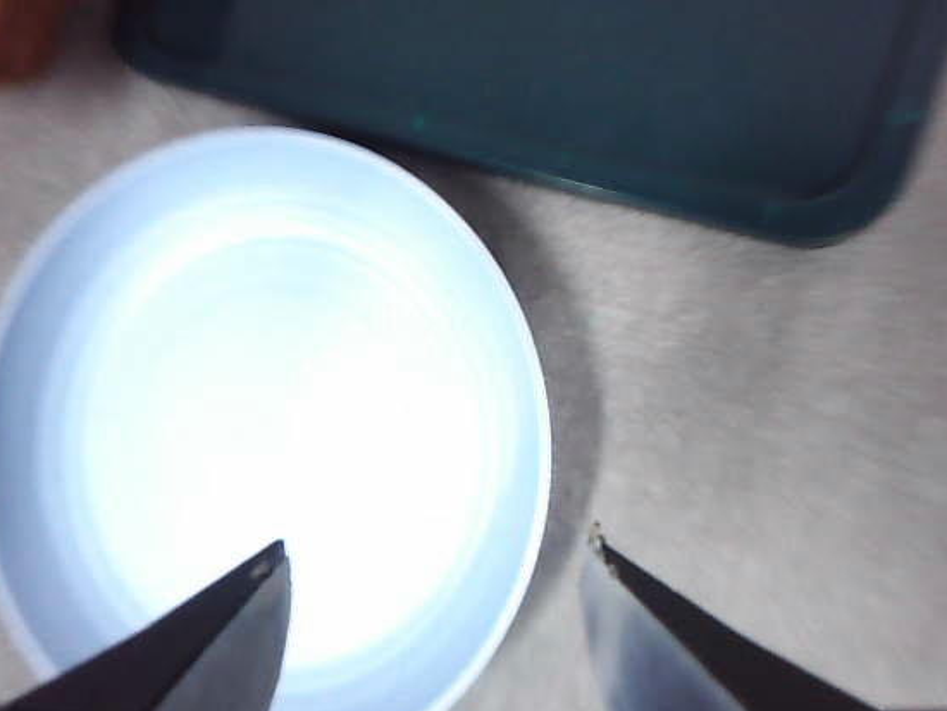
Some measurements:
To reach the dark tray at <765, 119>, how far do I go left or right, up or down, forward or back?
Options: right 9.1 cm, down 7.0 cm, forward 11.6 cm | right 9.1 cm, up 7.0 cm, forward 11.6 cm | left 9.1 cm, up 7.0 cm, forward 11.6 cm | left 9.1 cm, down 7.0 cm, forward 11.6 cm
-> right 9.1 cm, up 7.0 cm, forward 11.6 cm
